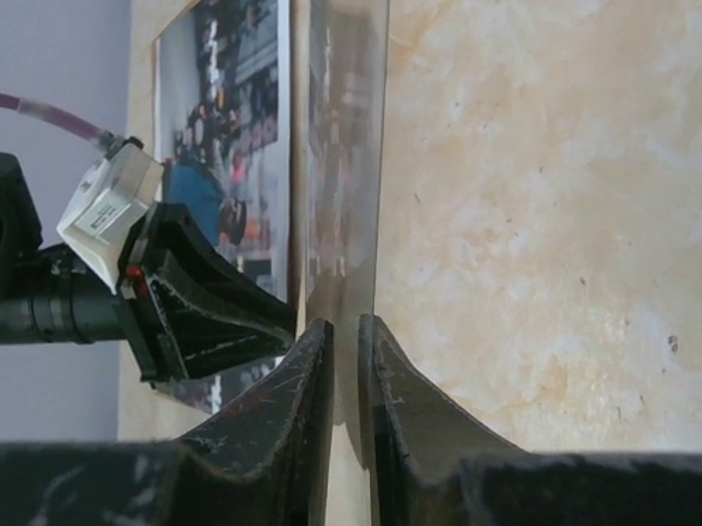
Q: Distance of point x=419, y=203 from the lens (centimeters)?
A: 34.0 cm
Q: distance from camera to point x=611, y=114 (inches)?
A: 9.7 in
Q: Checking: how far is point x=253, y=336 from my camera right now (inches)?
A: 15.8 in
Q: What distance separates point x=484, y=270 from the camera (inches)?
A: 11.9 in
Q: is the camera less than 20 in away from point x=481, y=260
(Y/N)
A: Y
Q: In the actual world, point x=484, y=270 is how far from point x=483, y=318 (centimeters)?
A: 2.4 cm
